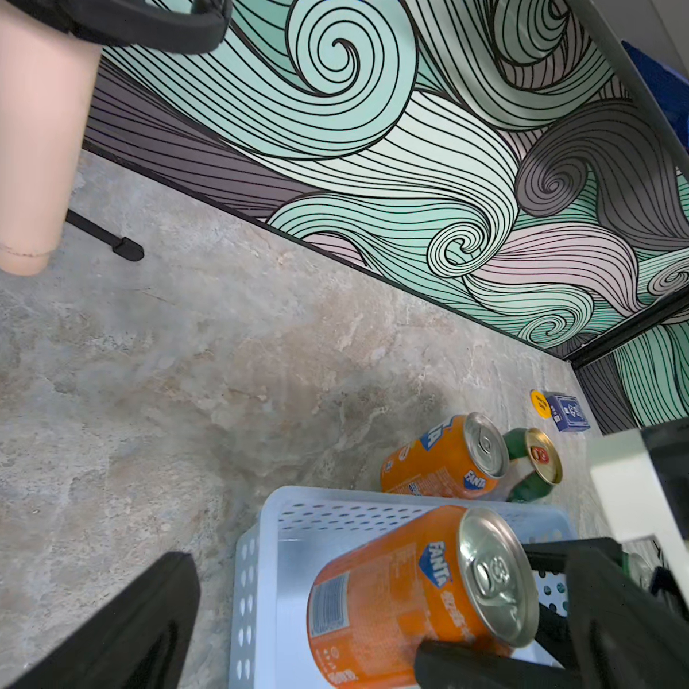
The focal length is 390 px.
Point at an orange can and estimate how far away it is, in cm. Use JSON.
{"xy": [454, 463], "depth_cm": 31.3}
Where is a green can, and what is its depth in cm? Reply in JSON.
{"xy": [534, 472], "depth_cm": 36.2}
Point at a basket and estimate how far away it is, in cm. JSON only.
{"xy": [313, 525], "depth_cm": 28.5}
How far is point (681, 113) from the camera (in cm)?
29.8
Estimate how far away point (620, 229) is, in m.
0.624
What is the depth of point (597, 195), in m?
0.563
